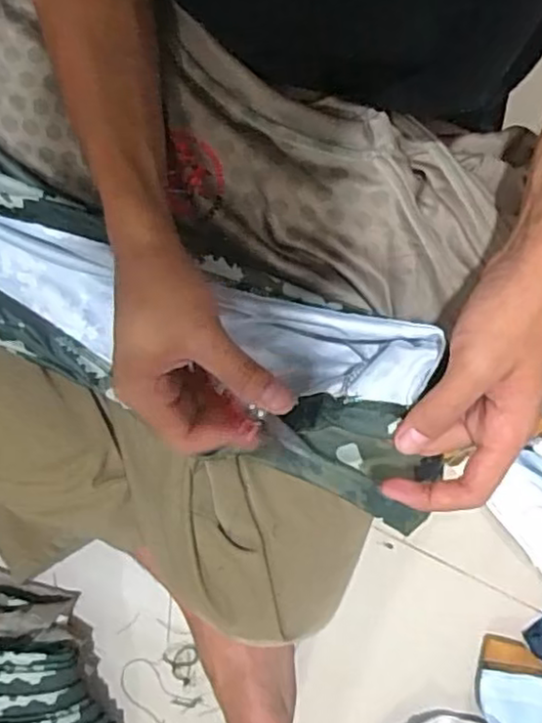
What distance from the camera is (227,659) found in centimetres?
50.5

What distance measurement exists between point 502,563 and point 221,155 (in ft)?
1.38

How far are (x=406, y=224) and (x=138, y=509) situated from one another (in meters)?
0.28

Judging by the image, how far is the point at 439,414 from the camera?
1.142 feet

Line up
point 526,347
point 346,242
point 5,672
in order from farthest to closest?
1. point 5,672
2. point 346,242
3. point 526,347

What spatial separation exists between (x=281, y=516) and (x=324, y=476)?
0.127 ft

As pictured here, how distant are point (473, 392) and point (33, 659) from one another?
0.38 meters

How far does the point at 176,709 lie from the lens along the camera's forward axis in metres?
0.56

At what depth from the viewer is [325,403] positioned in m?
0.39

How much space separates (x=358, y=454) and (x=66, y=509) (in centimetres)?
22.9

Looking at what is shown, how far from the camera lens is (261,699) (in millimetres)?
492

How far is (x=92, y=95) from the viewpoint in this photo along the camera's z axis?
0.38m

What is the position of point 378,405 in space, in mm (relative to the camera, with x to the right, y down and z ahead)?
(58, 25, 373)

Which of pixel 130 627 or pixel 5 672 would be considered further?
pixel 130 627

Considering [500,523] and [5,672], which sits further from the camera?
[500,523]

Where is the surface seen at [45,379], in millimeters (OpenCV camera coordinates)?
(-181, 15, 510)

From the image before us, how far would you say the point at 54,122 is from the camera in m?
0.43

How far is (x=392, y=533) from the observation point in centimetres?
59.0

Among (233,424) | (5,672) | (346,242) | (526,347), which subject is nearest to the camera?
(526,347)

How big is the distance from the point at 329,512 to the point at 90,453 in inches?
7.38

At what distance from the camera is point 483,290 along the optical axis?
339mm

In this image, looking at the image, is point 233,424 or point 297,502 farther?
point 297,502

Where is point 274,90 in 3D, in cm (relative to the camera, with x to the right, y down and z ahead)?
(0.1, -17.9, 43.8)
